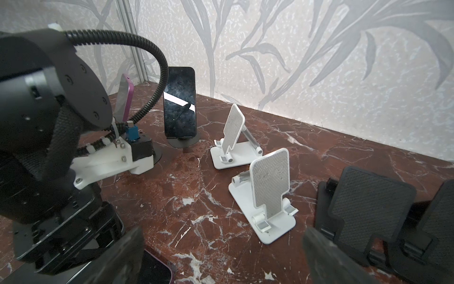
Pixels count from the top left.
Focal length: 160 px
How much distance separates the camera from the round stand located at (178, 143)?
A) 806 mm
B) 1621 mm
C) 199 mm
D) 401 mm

D

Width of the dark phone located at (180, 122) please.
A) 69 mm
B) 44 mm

A

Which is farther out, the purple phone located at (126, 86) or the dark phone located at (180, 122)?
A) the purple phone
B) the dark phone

B

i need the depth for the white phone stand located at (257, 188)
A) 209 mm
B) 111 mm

A

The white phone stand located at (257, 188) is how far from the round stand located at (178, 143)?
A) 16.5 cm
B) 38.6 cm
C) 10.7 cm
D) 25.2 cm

D

